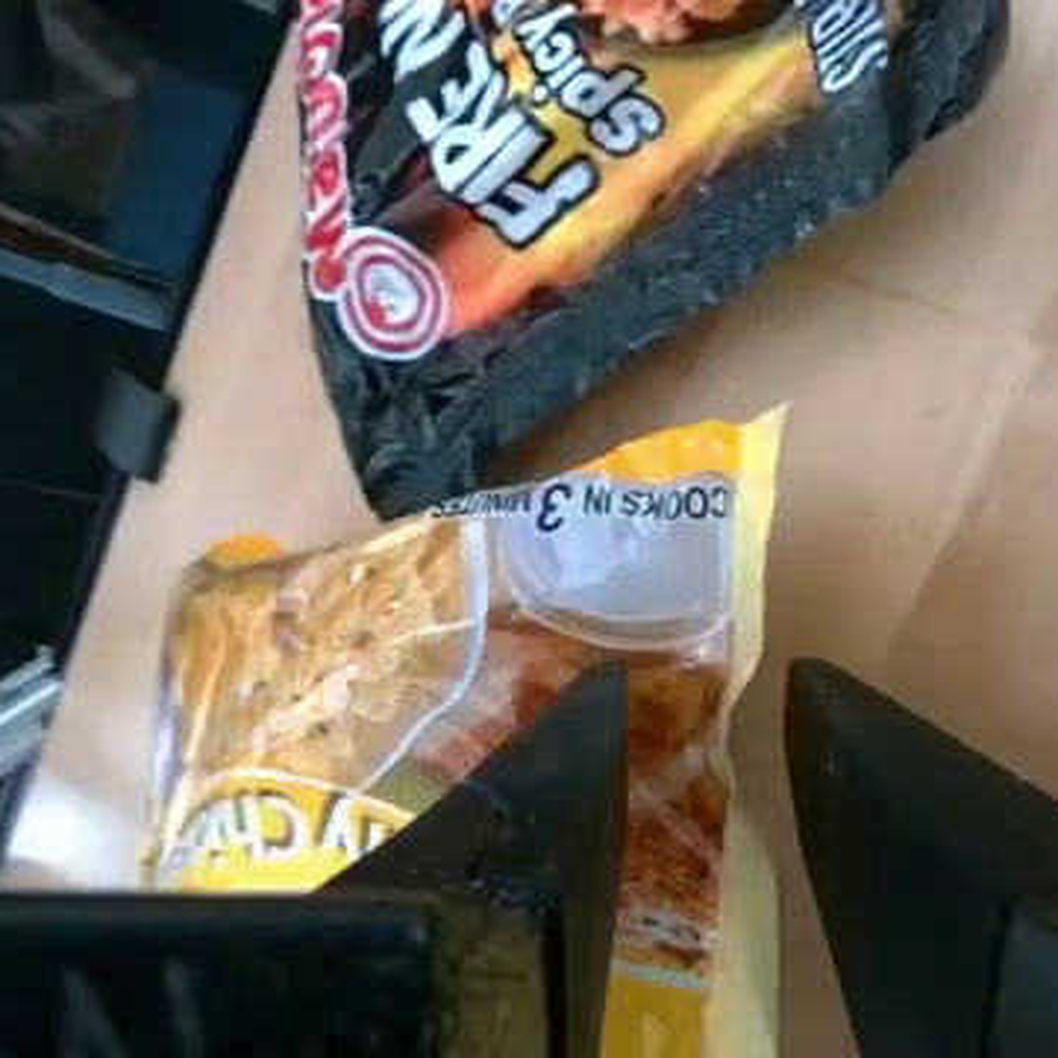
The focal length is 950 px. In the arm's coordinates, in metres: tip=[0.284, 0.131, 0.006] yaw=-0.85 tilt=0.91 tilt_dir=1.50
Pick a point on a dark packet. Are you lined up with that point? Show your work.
Dark packet: at (577, 157)
Going straight down, the gripper lands at: (700, 697)
Error right in the picture ≈ -0.012 m
Error up in the picture ≈ 0.072 m
Picture right, in the arm's axes = (cos(yaw), sin(yaw)) = (cos(-0.85), sin(-0.85)) = (0.660, -0.751)
Picture up, in the arm's axes = (-sin(yaw), cos(yaw)) = (0.751, 0.660)
Move = error right × picture right + error up × picture up = -0.012 × (0.660, -0.751) + 0.072 × (0.751, 0.660) = (0.046, 0.057) m
New position = tip + move = (0.284, 0.131) + (0.046, 0.057) = (0.330, 0.188) m
Length of the move = √(0.046² + 0.057²) = 0.073 m
Lined up (within 0.02 m)? 0.073 ≥ 0.02, so no
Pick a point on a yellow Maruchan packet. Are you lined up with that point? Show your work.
Yellow Maruchan packet: at (374, 650)
Going straight down, the gripper lands at: (700, 697)
Error right in the picture ≈ -0.040 m
Error up in the picture ≈ 0.007 m
Picture right, in the arm's axes = (cos(yaw), sin(yaw)) = (cos(-0.85), sin(-0.85)) = (0.660, -0.751)
Picture up, in the arm's axes = (-sin(yaw), cos(yaw)) = (0.751, 0.660)
Move = error right × picture right + error up × picture up = -0.040 × (0.660, -0.751) + 0.007 × (0.751, 0.660) = (-0.021, 0.035) m
New position = tip + move = (0.284, 0.131) + (-0.021, 0.035) = (0.263, 0.166) m
Length of the move = √((-0.021)² + 0.035²) = 0.041 m
Lined up (within 0.02 m)? 0.041 ≥ 0.02, so no
